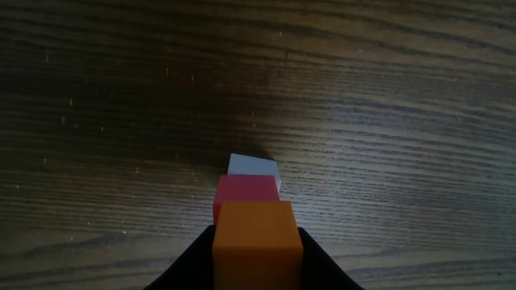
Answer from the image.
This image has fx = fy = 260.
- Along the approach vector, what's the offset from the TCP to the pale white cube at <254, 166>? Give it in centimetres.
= 5.0
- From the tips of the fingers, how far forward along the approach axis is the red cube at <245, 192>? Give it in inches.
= 0.8
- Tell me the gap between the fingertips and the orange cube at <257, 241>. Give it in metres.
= 0.021
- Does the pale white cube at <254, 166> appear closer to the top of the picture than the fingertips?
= yes
